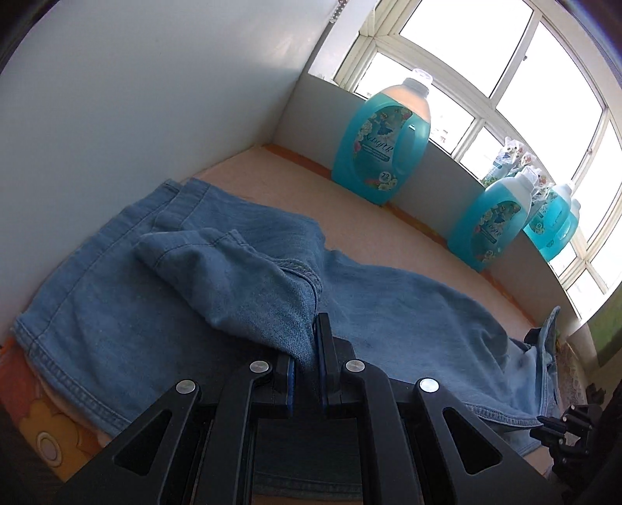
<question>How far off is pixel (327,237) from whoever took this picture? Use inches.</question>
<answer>~11.9 in.</answer>
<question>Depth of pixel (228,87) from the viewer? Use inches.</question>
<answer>~7.9 in.</answer>
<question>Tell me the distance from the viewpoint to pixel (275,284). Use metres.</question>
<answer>~0.119 m.</answer>
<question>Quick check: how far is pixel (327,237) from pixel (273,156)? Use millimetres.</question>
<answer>~235 mm.</answer>
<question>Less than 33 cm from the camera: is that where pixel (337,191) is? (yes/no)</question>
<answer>No.</answer>
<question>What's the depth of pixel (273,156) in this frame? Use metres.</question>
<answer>~0.433 m.</answer>
